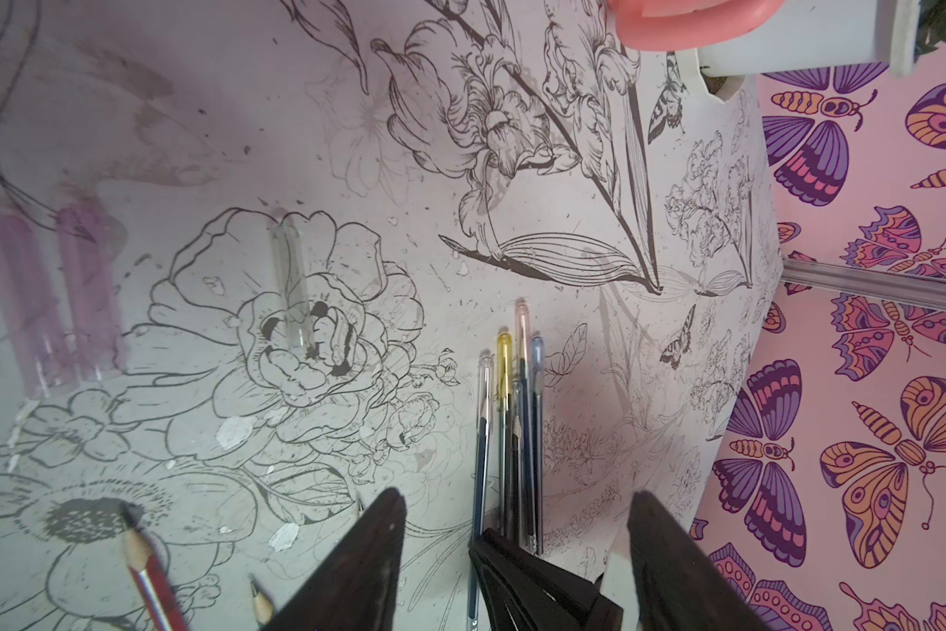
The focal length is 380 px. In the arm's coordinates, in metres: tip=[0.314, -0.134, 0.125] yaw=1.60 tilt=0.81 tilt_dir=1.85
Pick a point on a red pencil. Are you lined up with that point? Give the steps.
Red pencil: at (142, 560)
Going straight down, the gripper lands at: (340, 360)
Gap right in the image ≈ -0.076 m
Gap up in the image ≈ -0.046 m
Image right, in the arm's axes = (cos(yaw), sin(yaw)) = (cos(1.60), sin(1.60)) = (-0.029, 1.000)
Image up, in the arm's axes = (-sin(yaw), cos(yaw)) = (-1.000, -0.029)
Move = gap right × image right + gap up × image up = -0.076 × (-0.029, 1.000) + (-0.046) × (-1.000, -0.029) = (0.048, -0.075) m
New position = tip + move = (0.314, -0.134) + (0.048, -0.075) = (0.362, -0.209) m
Distance to move = √(0.048² + (-0.075)²) = 0.089 m
Lined up (within 0.02 m)? 0.089 ≥ 0.02, so no
